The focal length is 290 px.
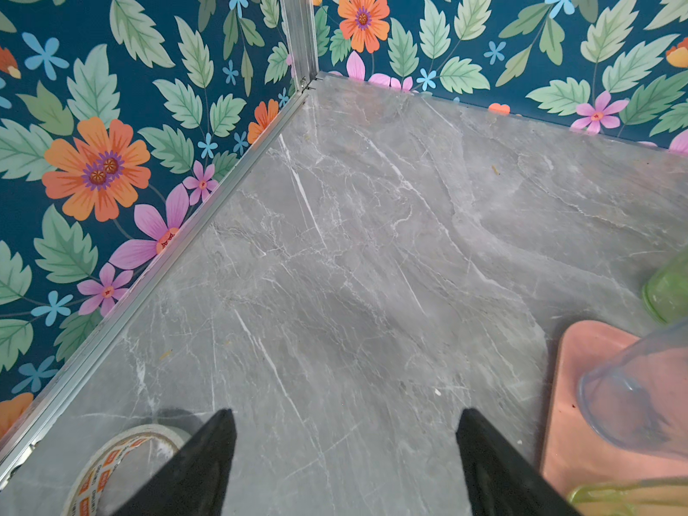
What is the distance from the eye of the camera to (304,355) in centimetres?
27.2

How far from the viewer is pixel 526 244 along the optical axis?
1.058ft

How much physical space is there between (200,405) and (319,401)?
0.104m

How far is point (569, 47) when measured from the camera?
1.251 feet

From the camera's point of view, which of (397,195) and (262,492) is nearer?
(262,492)

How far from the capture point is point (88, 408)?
257 millimetres

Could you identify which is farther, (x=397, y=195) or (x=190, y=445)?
(x=397, y=195)

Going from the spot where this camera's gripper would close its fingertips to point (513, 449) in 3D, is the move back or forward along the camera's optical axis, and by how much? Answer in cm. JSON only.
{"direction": "back", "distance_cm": 2.4}

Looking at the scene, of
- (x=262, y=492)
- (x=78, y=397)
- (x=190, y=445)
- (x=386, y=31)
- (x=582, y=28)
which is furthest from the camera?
(x=386, y=31)

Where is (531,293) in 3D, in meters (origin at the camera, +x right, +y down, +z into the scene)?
(0.193, 0.035, 0.293)

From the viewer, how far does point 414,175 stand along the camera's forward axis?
38.3cm

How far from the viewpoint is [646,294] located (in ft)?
0.925

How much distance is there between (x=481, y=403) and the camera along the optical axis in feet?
0.805

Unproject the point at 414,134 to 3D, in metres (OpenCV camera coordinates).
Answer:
(0.104, -0.169, 0.424)

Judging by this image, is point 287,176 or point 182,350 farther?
point 287,176

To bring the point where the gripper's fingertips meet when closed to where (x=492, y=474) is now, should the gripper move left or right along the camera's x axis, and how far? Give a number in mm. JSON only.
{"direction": "right", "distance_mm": 36}

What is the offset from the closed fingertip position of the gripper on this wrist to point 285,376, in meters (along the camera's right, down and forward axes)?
(-0.054, 0.049, 0.170)

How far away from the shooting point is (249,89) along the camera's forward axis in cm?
46.3

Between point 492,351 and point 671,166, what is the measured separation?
36.5cm

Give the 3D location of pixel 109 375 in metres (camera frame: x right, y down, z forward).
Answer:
(-0.217, 0.102, 0.271)

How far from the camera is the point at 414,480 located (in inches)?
8.70

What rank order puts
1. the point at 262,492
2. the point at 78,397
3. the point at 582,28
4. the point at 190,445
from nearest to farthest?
the point at 190,445
the point at 262,492
the point at 78,397
the point at 582,28

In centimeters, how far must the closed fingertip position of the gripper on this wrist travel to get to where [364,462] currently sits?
16.9

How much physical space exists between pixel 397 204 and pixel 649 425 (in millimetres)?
273

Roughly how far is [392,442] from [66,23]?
42.7 centimetres

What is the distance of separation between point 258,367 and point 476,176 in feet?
1.105

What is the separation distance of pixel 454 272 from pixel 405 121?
0.250 metres
